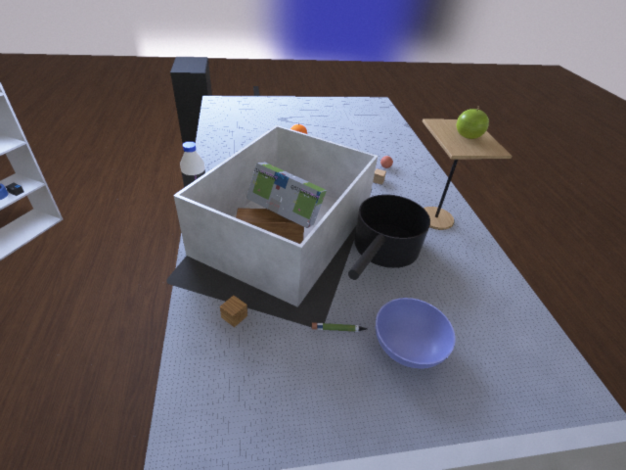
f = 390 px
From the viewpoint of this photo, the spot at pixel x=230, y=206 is 38.9 in away.
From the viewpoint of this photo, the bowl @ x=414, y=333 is 30.5 in away.
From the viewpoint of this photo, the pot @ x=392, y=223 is 40.6 in away.
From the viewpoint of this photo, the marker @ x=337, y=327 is 30.0 in away.
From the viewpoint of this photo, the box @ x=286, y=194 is 34.0 in away.
